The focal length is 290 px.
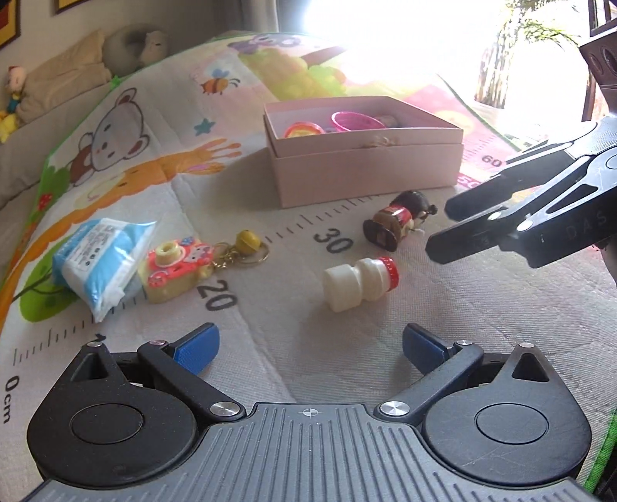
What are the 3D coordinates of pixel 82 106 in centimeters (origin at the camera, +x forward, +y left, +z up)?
(77.2, 91.1, 59.5)

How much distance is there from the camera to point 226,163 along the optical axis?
369 millimetres

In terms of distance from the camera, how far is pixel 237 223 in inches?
10.23

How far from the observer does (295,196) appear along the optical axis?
0.264 metres

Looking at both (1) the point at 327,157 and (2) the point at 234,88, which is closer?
(1) the point at 327,157

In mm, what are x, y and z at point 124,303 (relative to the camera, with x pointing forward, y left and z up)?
(185, 140, -38)

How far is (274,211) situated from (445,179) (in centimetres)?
18.8

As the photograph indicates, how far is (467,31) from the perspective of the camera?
48.73 inches

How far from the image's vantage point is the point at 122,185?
36.8 cm

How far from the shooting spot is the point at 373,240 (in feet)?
0.722

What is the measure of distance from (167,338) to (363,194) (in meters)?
0.216

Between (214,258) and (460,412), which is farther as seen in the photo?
(214,258)

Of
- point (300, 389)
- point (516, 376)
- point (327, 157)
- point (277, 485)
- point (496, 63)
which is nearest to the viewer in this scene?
point (277, 485)

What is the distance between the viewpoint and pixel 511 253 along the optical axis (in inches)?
7.91

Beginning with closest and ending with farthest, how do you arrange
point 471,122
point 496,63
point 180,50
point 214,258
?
point 214,258 → point 471,122 → point 180,50 → point 496,63

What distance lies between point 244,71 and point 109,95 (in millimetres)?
386

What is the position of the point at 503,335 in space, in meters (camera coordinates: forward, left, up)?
(0.145, -0.122, -0.051)

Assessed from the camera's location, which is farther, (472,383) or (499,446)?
(472,383)

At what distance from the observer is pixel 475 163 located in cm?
34.5

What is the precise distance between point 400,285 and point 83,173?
0.720 m

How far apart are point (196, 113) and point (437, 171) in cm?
48.9

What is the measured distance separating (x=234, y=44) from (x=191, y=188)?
0.487 metres

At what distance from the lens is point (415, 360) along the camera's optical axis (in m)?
0.117
